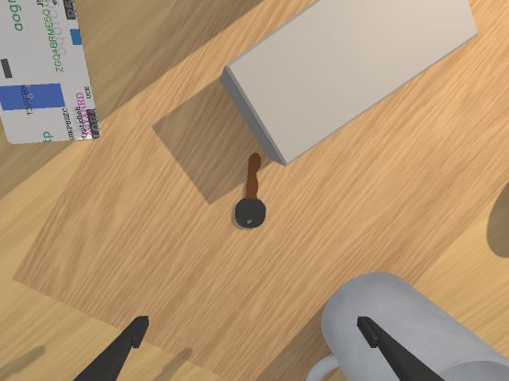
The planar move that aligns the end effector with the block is 44 millimetres to the right and 113 millimetres up.
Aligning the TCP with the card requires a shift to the left.
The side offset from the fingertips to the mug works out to 98 millimetres to the right.
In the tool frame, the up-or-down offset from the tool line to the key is 36 millimetres up.
